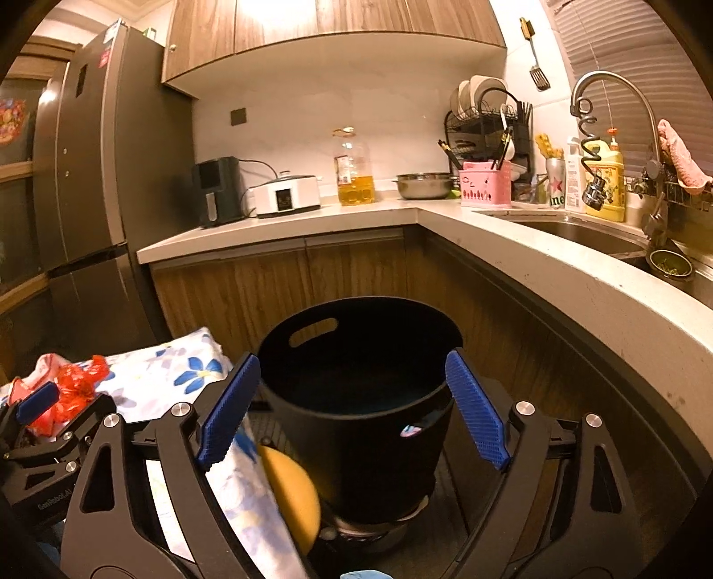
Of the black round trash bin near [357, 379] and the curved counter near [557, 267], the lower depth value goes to the curved counter.
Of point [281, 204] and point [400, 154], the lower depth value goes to point [281, 204].
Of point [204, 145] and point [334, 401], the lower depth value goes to point [334, 401].
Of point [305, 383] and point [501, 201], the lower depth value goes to point [305, 383].
